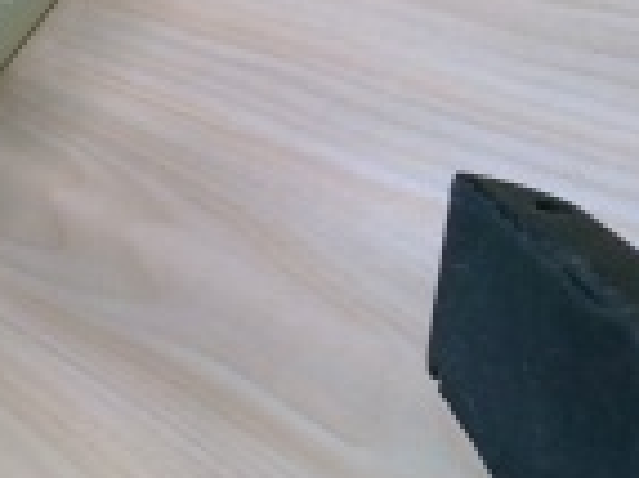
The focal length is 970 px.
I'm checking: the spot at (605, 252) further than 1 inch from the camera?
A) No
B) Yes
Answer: B
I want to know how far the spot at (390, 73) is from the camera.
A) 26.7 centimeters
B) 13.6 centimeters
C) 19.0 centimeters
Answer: A
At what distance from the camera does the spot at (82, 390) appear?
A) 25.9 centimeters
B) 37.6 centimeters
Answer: A
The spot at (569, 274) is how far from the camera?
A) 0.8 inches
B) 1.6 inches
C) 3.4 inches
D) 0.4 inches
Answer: C
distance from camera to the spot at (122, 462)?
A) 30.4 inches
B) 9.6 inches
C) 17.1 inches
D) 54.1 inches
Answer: B
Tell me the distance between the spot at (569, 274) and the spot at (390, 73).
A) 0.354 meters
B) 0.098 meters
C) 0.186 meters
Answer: C
